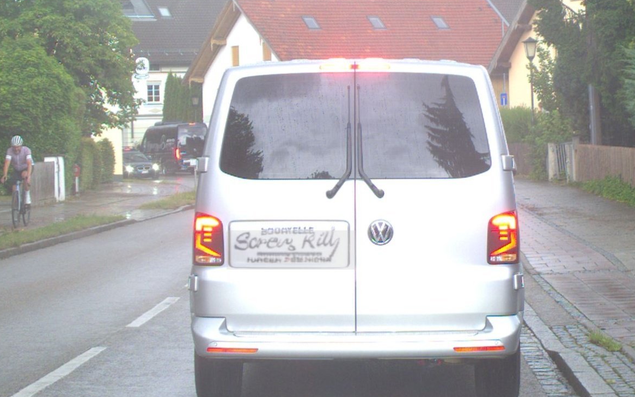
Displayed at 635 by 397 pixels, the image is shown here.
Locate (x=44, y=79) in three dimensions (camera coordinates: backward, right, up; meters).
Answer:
(-52.42, -7.62, 3.32)

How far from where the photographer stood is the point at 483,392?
385 inches

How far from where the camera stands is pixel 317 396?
9.82 m

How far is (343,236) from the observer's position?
9.85 metres

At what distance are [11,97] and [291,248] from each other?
42946 mm

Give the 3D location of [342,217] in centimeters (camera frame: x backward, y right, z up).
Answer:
(-967, 13, -10)

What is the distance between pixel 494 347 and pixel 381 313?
62cm

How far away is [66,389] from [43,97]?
4127cm

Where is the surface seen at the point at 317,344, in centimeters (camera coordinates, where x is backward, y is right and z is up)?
(-982, 0, -76)

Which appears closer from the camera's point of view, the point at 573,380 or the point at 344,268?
the point at 344,268

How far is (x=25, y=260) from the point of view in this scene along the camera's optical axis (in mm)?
25309

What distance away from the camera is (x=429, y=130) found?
9.81m

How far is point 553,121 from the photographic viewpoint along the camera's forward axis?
200 feet

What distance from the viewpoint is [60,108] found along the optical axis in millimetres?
52503

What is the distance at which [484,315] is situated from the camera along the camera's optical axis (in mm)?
9811

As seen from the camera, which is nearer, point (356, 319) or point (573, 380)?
point (356, 319)

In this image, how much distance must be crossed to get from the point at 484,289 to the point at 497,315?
0.15m

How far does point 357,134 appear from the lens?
9854 millimetres

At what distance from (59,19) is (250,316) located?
4944 cm

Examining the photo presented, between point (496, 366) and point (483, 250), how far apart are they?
61 centimetres
